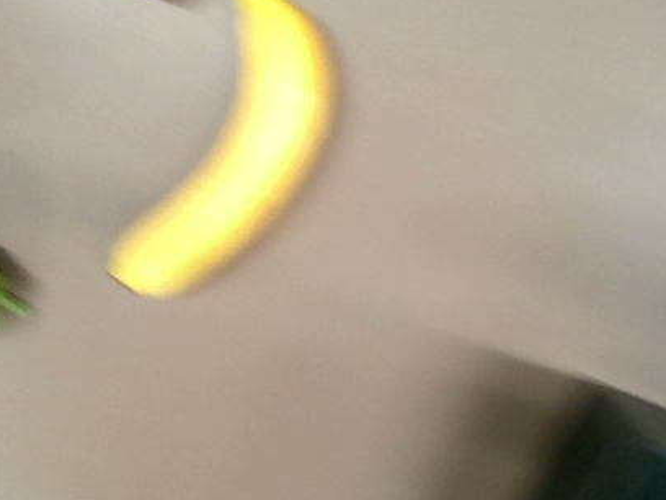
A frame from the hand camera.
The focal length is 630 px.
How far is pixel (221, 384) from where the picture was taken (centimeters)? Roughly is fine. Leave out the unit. 41
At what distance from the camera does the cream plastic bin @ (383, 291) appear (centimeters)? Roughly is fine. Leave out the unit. not in view
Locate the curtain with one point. not in this picture
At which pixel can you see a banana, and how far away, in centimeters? (239, 146), 34 centimeters
